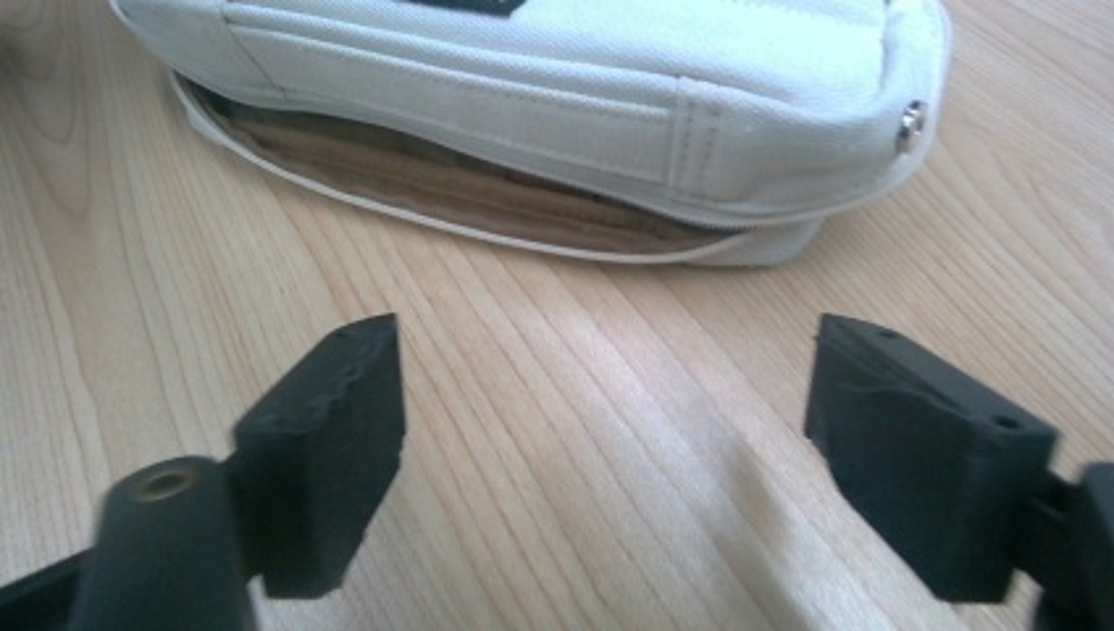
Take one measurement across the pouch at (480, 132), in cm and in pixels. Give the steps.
True span ≈ 19.5 cm
Opposite edges: (203, 132), (931, 132)
Span in pixels = 931 − 203 = 728 px
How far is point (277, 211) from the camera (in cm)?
17.2
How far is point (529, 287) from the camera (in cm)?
15.3
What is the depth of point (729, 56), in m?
0.110
